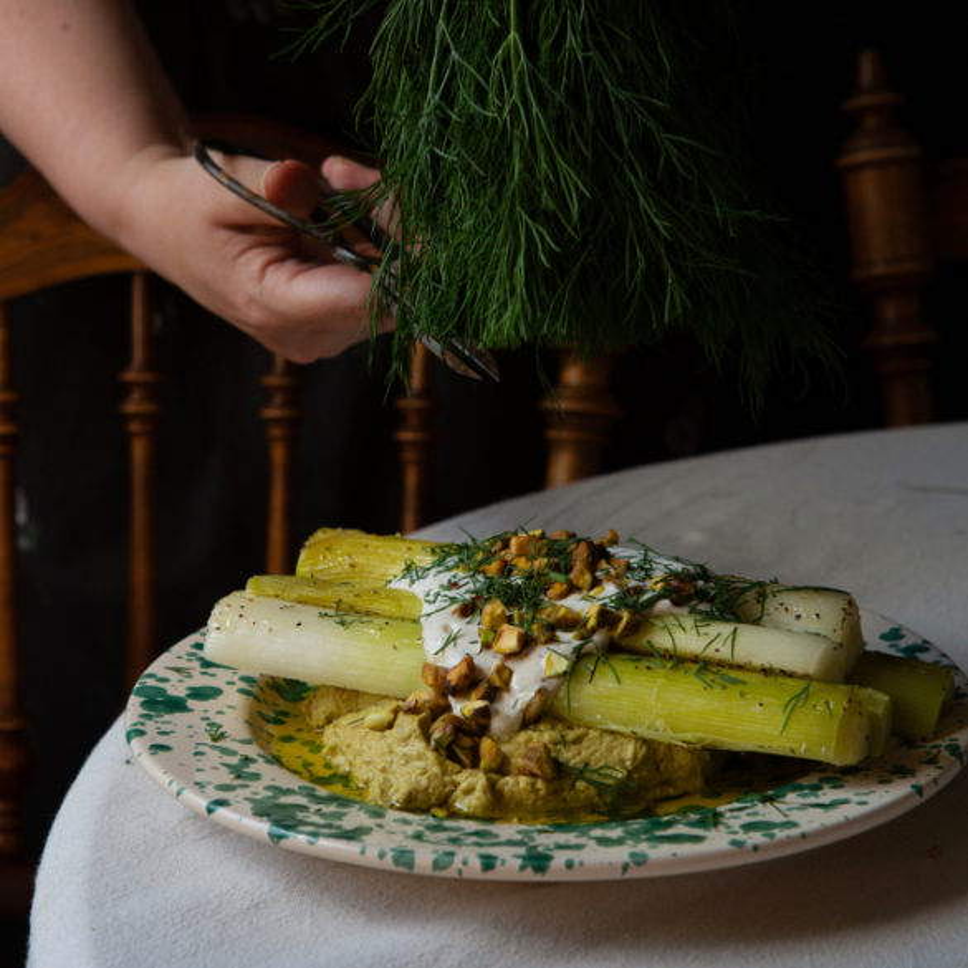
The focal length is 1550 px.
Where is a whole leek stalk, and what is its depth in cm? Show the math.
Pixel: (578, 697)
Endpoints: (210, 627), (871, 732)
Apparent size = sqrt((871 - 210)^2 + (732 - 627)^2) = 669 px
True size: about 21.6 cm
Distance = focal length * true size / apparent size = 1550 * 21.6 / 669 = 50.0 cm
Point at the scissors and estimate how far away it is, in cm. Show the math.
Pixel: (354, 258)
Endpoints: (196, 139), (500, 378)
Apparent size = sqrt((500 - 196)^2 + (378 - 139)^2) = 387 px
True size: about 13.7 cm
Distance = focal length * true size / apparent size = 1550 * 13.7 / 387 = 54.9 cm
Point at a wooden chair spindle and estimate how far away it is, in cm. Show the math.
Pixel: (141, 477)
Endpoints: (131, 685), (141, 272)
Apparent size = sqrt((141 - 131)^2 + (685 - 272)^2) = 413 px
True size: about 22.4 cm
Distance = focal length * true size / apparent size = 1550 * 22.4 / 413 = 84.1 cm
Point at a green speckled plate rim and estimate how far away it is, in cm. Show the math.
Pixel: (510, 849)
Endpoints: (133, 757), (920, 803)
Apparent size = sqrt((920 - 133)^2 + (803 - 757)^2) = 788 px
True size: about 22.7 cm
Distance = focal length * true size / apparent size = 1550 * 22.7 / 788 = 44.7 cm
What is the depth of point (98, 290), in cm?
95.6
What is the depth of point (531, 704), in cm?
49.6
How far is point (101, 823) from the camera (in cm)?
48.1
